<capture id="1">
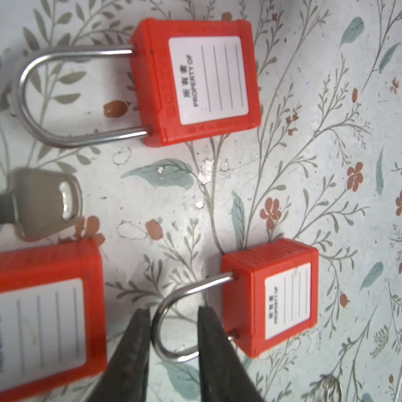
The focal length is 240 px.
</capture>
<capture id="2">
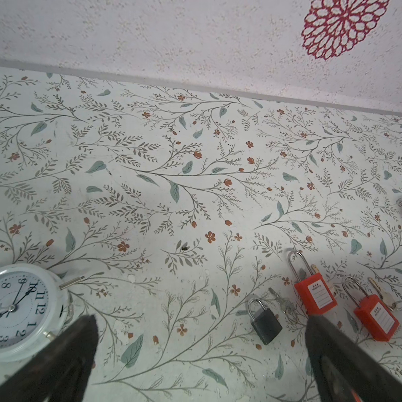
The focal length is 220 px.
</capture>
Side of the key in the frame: right.
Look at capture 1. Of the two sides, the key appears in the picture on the left.
